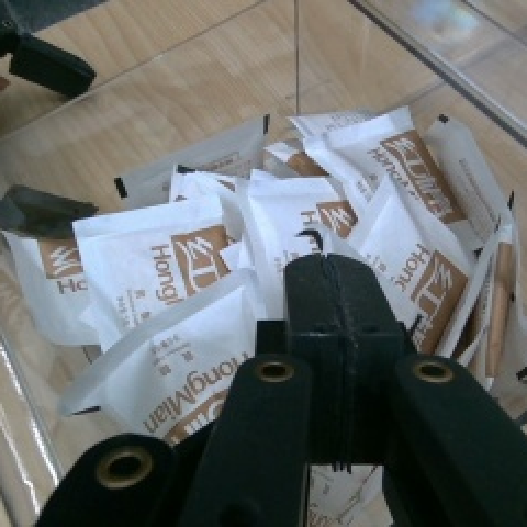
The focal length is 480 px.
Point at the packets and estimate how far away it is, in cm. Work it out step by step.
Pixel: (150, 258)
Edge pixels: (90, 285), (221, 256)
Size in the image = √((221 - 90)² + (285 - 256)²) = 134 px
True size ≈ 4.3 cm
Depth = focal length · true size / size in the image = 480 · 4.3 / 134 = 15.4 cm
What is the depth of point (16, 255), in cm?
15.7
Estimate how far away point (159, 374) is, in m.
0.134
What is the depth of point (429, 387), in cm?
6.8
